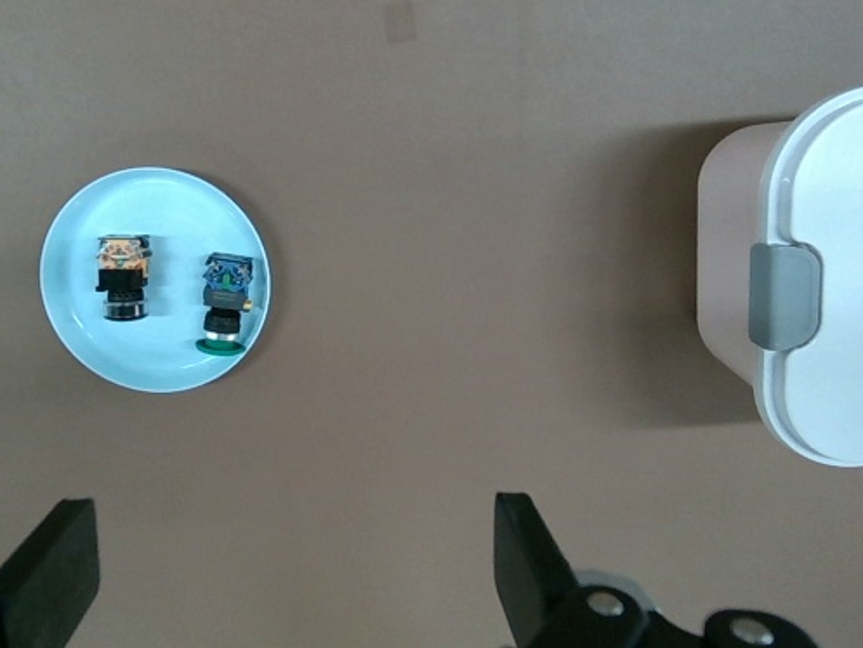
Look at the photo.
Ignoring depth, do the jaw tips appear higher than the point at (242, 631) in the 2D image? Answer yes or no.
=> yes
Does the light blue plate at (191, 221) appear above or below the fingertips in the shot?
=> above
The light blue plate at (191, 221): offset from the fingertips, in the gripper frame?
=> left by 4.4 inches, up by 2.2 inches and forward by 15.3 inches
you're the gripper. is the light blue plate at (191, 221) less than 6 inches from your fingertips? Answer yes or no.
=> no
